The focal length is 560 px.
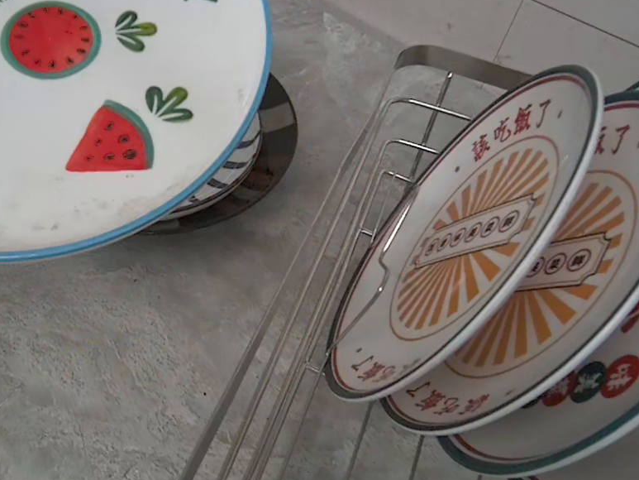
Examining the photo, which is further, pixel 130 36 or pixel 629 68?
pixel 629 68

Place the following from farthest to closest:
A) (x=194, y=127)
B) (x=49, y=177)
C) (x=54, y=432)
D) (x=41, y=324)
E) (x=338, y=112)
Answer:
(x=338, y=112) → (x=41, y=324) → (x=54, y=432) → (x=194, y=127) → (x=49, y=177)

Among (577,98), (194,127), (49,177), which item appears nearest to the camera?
(49,177)

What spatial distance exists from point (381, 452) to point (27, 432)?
20.1 centimetres

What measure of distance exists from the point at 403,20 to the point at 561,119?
380mm

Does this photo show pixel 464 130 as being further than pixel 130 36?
Yes

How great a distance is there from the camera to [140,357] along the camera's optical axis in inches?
12.94

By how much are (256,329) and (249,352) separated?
0.016 m

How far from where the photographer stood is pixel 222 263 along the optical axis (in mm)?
385

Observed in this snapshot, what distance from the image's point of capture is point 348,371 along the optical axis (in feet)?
0.985

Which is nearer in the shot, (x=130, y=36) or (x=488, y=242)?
(x=130, y=36)

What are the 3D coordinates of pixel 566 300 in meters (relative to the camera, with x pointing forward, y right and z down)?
(0.232, 0.088, 0.022)

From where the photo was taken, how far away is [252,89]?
228 millimetres

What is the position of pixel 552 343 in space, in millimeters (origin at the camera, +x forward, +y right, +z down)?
(225, 81, 36)

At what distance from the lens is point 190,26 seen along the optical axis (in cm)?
24.4

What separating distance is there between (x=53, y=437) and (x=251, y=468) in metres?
0.113

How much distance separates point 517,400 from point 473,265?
0.067 m

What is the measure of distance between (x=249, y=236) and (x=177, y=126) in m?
0.188

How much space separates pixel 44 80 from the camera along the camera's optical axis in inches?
8.44

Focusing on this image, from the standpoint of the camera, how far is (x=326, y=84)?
0.532m

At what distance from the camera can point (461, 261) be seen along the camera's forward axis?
283 mm

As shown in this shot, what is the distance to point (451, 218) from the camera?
1.067ft

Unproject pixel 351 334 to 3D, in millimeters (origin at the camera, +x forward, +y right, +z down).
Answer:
(329, 15, 52)
